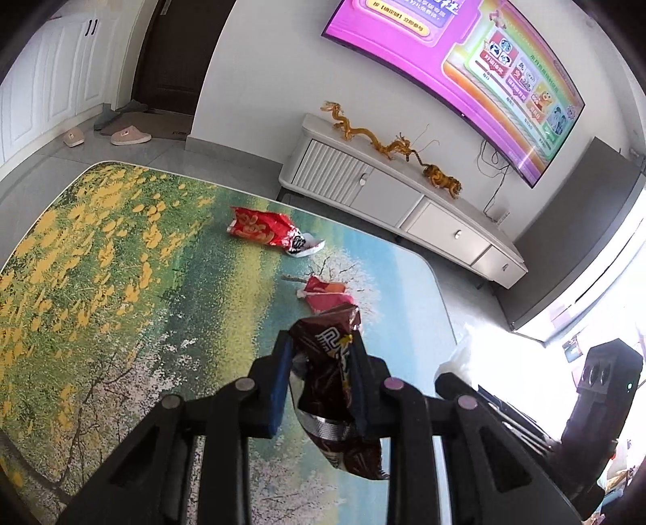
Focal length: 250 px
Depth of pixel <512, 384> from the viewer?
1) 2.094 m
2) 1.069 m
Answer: 2
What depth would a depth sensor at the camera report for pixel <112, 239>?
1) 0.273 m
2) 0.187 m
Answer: 2
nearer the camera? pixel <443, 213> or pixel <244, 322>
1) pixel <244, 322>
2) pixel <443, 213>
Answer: 1
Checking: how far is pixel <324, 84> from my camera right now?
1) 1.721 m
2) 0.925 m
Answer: 2
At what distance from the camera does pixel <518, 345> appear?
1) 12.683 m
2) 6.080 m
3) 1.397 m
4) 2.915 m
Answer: 3
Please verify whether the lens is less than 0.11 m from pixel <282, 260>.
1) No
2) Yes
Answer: 1
